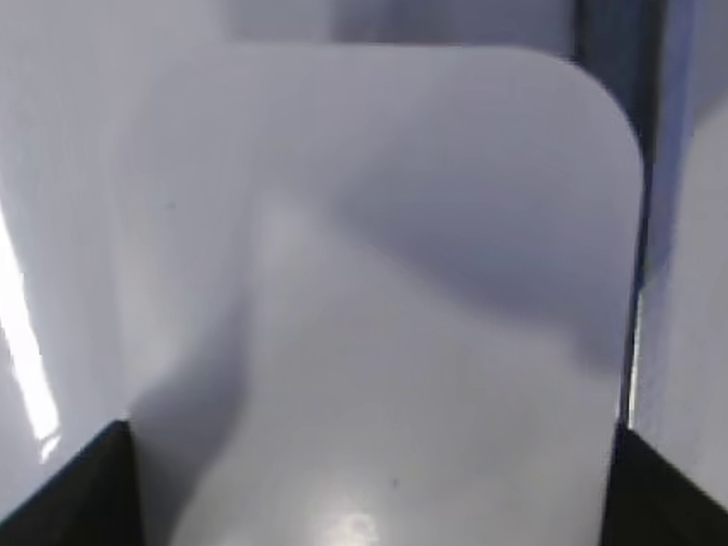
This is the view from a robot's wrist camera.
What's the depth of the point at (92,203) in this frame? 17.0 centimetres.
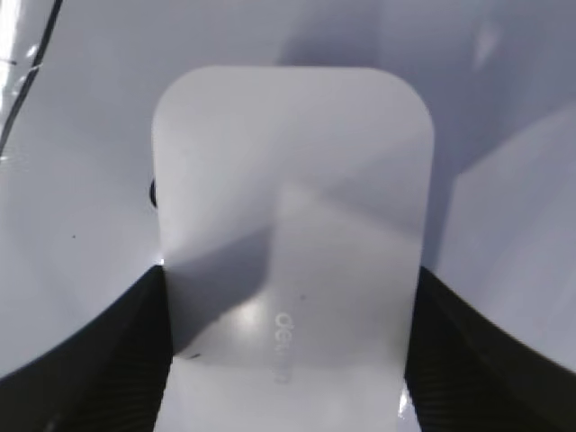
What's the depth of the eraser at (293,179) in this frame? 9.7 centimetres.
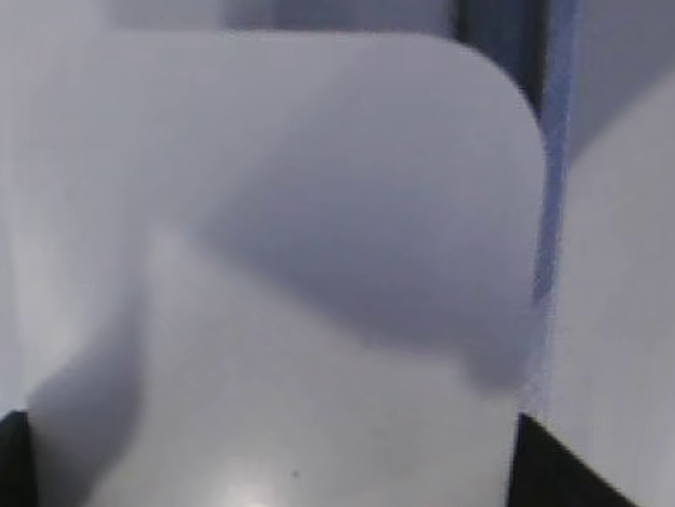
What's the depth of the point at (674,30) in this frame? 14.7 centimetres.
